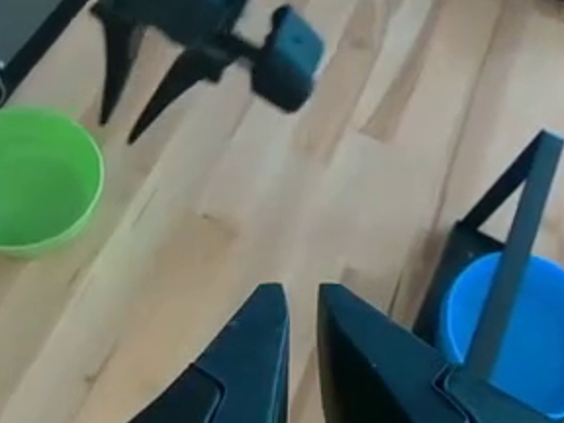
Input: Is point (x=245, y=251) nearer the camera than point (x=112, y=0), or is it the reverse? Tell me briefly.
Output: The nearer one is point (x=112, y=0).
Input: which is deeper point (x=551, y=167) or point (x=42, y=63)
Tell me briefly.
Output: Point (x=42, y=63) is deeper.
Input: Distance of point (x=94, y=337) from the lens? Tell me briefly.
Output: The camera is 45.5 centimetres from point (x=94, y=337).
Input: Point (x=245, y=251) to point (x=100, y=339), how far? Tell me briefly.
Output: About 13.0 centimetres.
